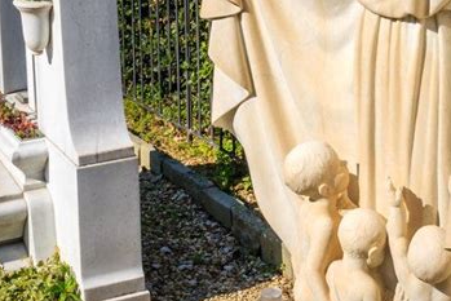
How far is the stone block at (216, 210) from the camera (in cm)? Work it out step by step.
Edge pixels: (208, 184), (231, 230)
Actual size ≈ 25.1 cm
Size in the image = √((231 - 208)² + (230 - 184)²) = 51 px
Focal length ≈ 1270 px
Depth = focal length · actual size / size in the image = 1270 · 25.1 / 51 = 625.0 cm
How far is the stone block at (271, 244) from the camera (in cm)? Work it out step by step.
Edge pixels: (269, 227), (270, 266)
Actual size ≈ 17.6 cm
Size in the image = √((270 - 269)² + (266 - 227)²) = 39 px
Depth = focal length · actual size / size in the image = 1270 · 17.6 / 39 = 573.1 cm
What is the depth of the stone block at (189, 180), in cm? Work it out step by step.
Edge pixels: (160, 161), (210, 198)
Actual size ≈ 32.3 cm
Size in the image = √((210 - 160)² + (198 - 161)²) = 62 px
Depth = focal length · actual size / size in the image = 1270 · 32.3 / 62 = 661.6 cm
